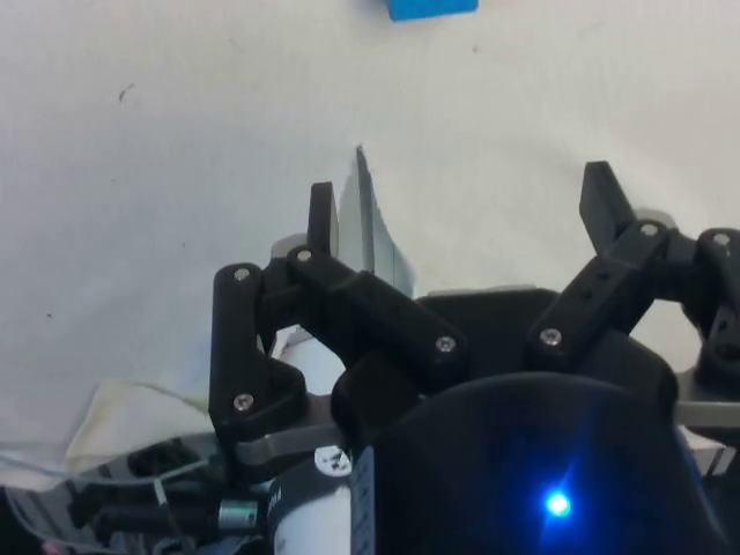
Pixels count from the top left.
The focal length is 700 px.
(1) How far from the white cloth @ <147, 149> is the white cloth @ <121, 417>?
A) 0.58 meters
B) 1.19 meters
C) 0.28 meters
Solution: C) 0.28 meters
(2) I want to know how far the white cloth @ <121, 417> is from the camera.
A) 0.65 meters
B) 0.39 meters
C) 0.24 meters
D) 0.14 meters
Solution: A) 0.65 meters
